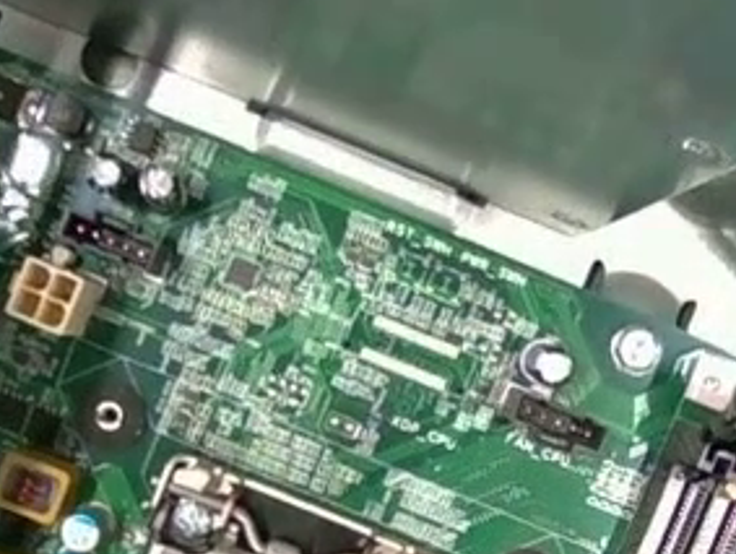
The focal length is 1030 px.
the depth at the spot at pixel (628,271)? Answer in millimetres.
183 millimetres.
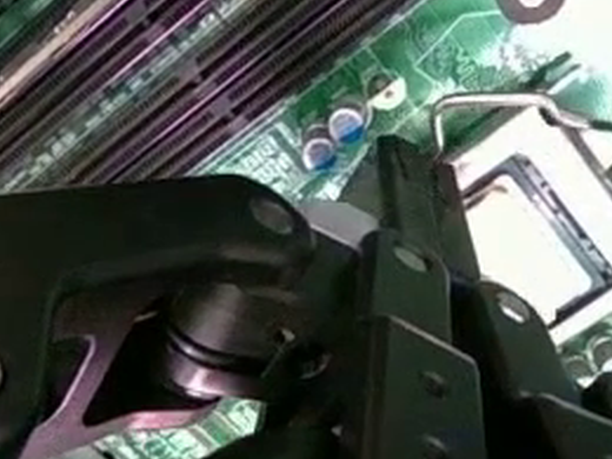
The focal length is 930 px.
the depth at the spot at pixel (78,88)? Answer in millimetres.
157 millimetres.
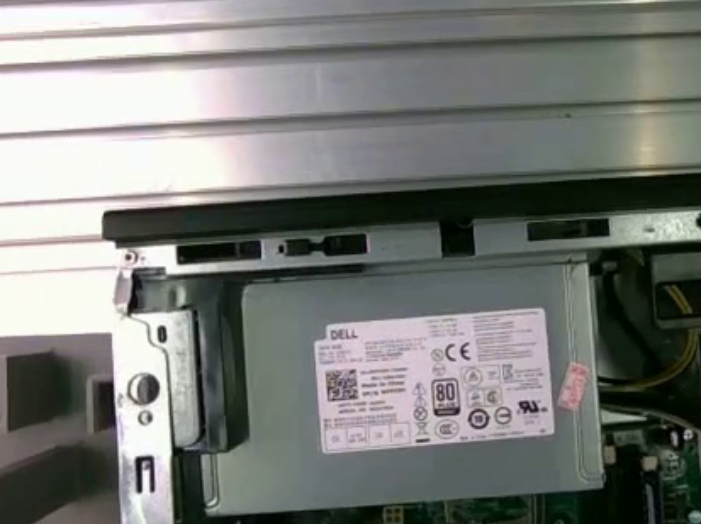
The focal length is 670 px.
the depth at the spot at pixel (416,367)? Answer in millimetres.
221 millimetres.
